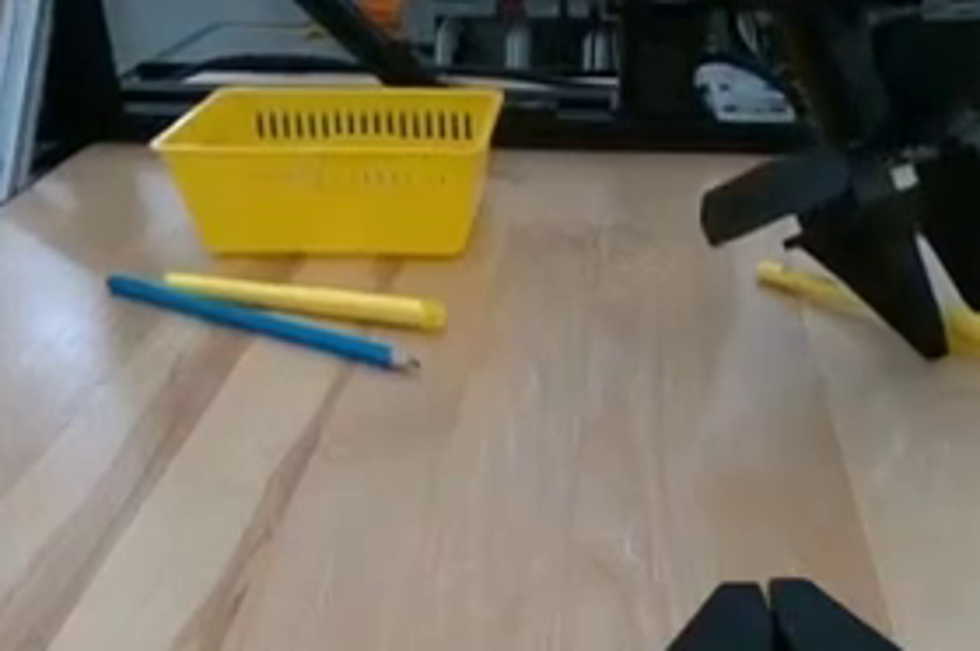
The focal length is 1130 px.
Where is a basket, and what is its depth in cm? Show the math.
Pixel: (330, 169)
Edge pixels: (173, 171), (484, 171)
Apparent size = 484 - 173 = 311 px
True size ≈ 14.3 cm
Distance = focal length × true size / apparent size = 1130 × 14.3 / 311 = 52.0 cm
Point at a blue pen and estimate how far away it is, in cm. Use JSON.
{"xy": [134, 288], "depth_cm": 50.0}
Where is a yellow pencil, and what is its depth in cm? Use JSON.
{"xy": [358, 306], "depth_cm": 48.4}
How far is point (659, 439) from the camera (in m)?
0.409
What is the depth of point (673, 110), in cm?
71.3
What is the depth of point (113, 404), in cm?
42.2
